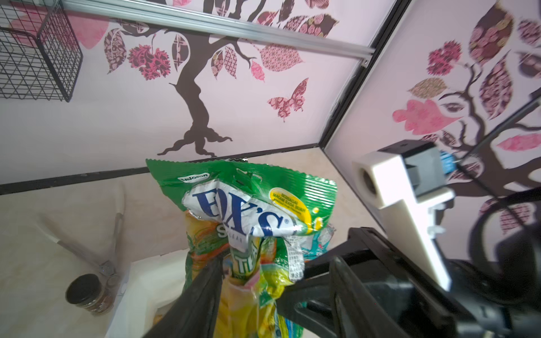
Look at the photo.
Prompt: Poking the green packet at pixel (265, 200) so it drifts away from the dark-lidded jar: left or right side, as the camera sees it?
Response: left

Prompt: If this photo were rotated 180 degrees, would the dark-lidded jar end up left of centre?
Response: no

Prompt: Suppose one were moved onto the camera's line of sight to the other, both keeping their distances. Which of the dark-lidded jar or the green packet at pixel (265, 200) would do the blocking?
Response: the green packet

